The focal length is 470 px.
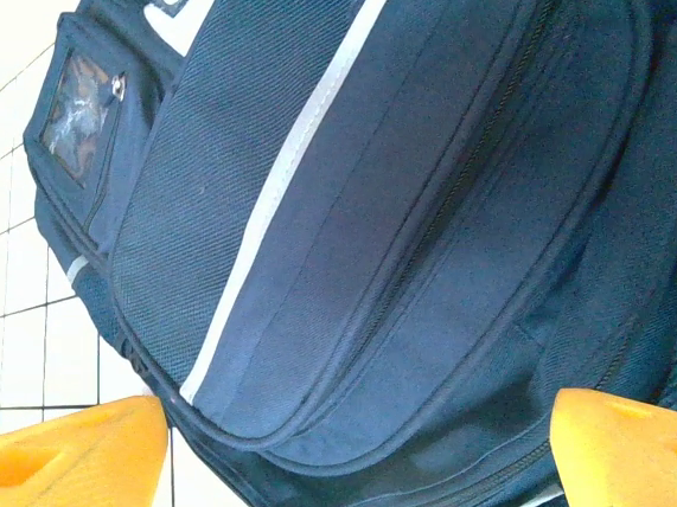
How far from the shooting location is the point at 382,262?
163 mm

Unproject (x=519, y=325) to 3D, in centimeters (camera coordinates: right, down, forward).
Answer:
(5.7, 2.3, 14.7)

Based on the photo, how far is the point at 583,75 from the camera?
133 mm

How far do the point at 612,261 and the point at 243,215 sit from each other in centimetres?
14.2

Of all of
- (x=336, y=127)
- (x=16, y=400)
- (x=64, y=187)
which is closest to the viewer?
(x=336, y=127)

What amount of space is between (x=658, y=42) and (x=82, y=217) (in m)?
0.322

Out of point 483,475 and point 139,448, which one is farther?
point 483,475

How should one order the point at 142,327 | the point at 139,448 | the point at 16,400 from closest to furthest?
the point at 139,448
the point at 142,327
the point at 16,400

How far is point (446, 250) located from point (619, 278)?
5.1cm

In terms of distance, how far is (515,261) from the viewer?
14.1 cm

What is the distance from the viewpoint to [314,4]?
0.194 metres

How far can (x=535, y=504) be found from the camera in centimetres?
16.3

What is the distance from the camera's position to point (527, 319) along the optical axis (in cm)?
14.6

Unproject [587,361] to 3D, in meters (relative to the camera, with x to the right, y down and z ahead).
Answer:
(0.074, 0.032, 0.137)

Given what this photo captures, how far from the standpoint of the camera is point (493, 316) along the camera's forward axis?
0.145 metres

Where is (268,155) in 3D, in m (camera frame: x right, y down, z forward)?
(-0.030, -0.042, 0.203)

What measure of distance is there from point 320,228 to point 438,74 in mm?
68

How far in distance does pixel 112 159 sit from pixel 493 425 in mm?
259

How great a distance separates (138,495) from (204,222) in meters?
0.150

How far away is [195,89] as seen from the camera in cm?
22.7

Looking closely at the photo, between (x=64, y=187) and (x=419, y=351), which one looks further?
(x=64, y=187)

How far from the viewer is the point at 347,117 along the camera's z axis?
172 mm
